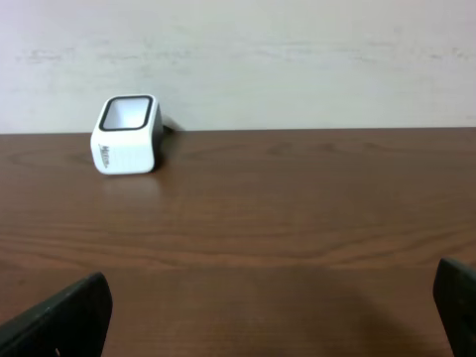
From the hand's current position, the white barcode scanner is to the left.
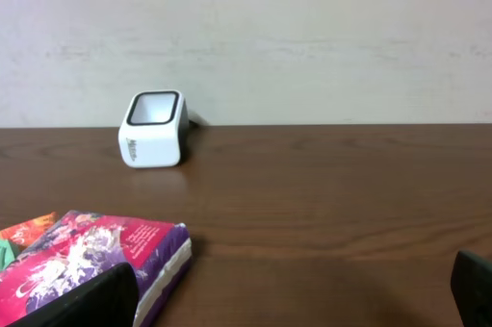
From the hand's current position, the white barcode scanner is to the left.
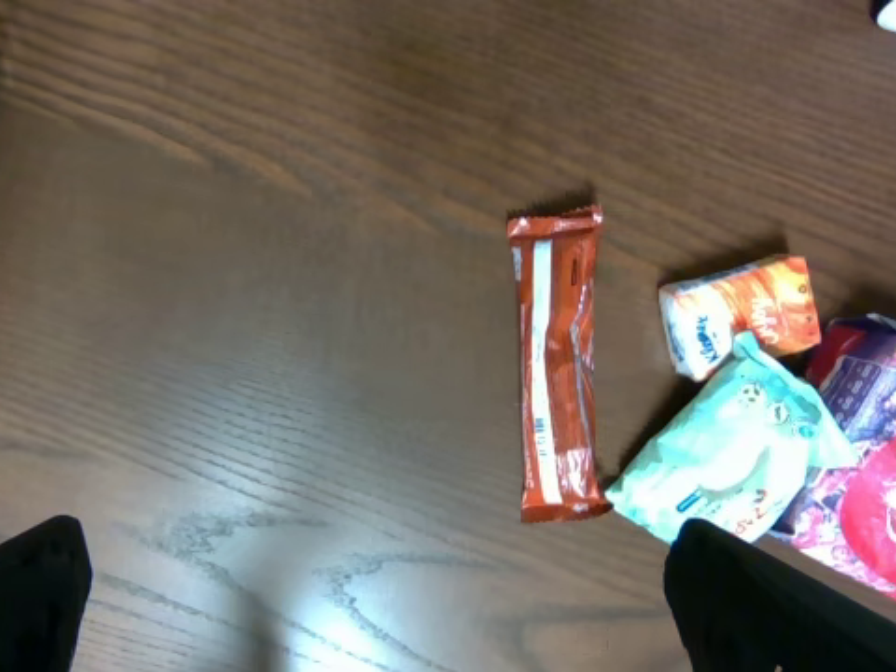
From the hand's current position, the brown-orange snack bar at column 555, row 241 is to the right.
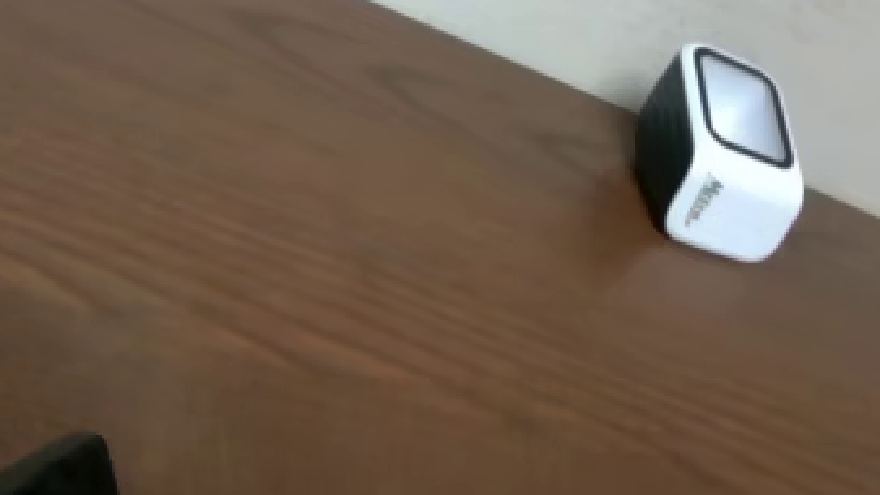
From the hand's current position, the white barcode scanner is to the right.
